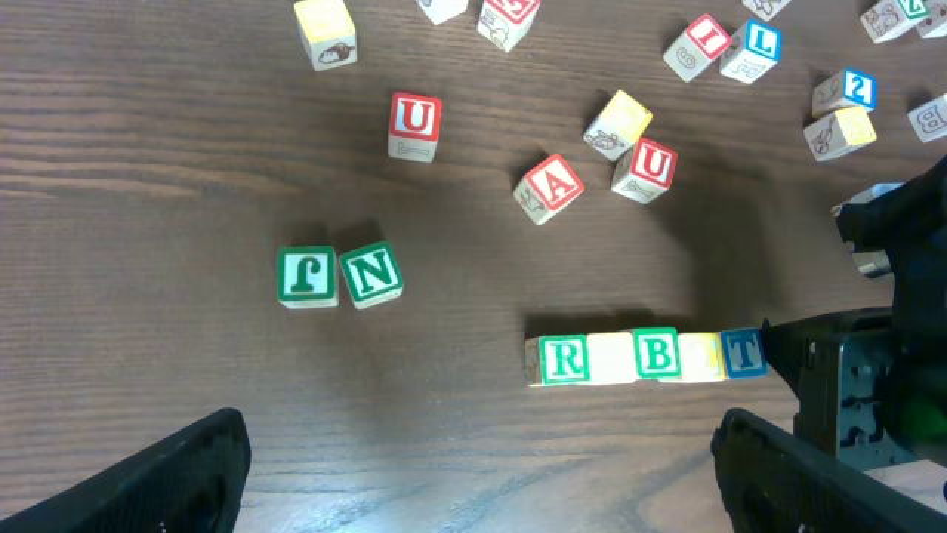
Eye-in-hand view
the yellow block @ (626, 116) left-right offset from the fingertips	right: 10 cm
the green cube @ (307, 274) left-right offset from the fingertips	left: 9 cm
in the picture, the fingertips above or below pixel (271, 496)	above
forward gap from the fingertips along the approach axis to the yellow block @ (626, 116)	26 cm
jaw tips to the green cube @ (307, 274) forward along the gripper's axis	16 cm
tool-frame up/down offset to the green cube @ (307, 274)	down: 5 cm
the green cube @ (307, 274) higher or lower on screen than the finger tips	higher
